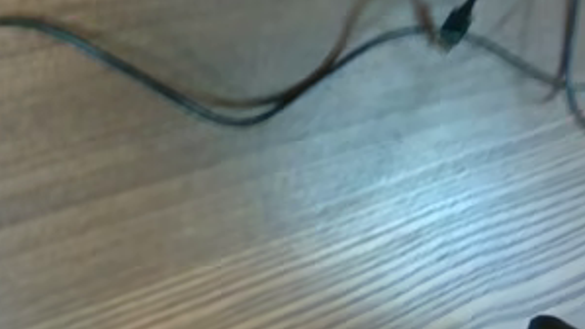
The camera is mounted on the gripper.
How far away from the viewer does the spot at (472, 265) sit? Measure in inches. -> About 15.0 in from the camera.
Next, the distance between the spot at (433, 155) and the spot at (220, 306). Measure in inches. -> About 5.1 in apart.
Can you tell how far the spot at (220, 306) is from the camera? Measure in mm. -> Estimated at 299 mm.
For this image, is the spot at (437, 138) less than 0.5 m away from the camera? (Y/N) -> Y
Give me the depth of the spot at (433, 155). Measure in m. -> The spot at (433, 155) sits about 0.332 m away.
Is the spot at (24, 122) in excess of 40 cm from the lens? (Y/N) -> N
